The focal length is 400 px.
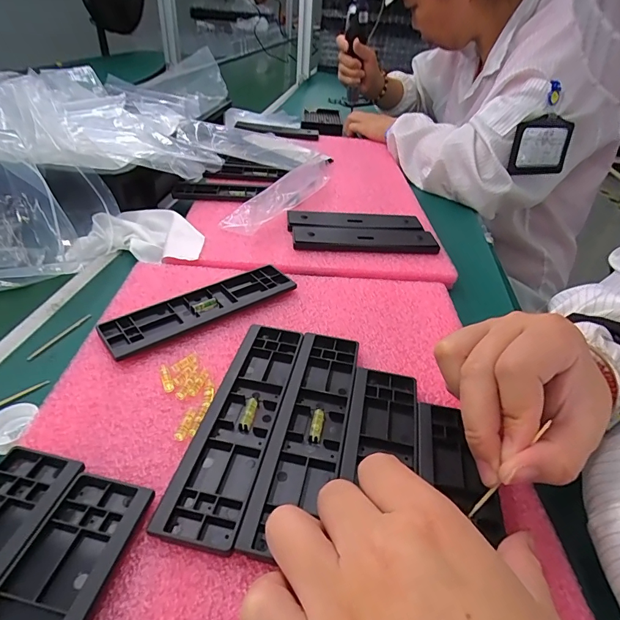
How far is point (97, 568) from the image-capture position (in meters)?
0.18

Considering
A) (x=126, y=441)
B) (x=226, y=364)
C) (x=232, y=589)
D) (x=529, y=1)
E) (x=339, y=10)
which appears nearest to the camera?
(x=232, y=589)

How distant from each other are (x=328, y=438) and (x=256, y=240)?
0.26 meters

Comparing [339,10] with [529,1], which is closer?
[529,1]

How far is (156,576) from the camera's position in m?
0.18

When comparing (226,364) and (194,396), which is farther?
(226,364)

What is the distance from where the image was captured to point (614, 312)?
1.003 ft

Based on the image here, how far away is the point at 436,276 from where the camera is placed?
40.8cm

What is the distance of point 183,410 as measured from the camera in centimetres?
25.5

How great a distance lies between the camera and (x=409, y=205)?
1.792 feet

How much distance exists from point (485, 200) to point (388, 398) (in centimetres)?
42.8

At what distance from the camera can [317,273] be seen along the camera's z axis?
0.40m

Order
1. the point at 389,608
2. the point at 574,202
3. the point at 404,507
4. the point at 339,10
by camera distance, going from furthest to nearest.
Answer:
the point at 339,10, the point at 574,202, the point at 404,507, the point at 389,608

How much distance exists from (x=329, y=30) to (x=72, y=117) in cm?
141.7

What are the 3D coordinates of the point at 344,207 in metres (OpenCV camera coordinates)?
(0.045, -0.133, 0.522)

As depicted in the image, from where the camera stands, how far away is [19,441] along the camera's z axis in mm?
237

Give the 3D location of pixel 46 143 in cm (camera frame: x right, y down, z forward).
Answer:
(-28.1, -17.8, 43.0)

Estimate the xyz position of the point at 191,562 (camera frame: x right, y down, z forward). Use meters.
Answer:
(-0.056, 0.118, 0.189)

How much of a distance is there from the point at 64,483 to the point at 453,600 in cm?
18.9

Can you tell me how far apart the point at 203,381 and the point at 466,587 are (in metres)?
0.20

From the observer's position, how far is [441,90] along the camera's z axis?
895 millimetres

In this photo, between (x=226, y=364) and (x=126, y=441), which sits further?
(x=226, y=364)

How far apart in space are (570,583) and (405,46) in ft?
5.90
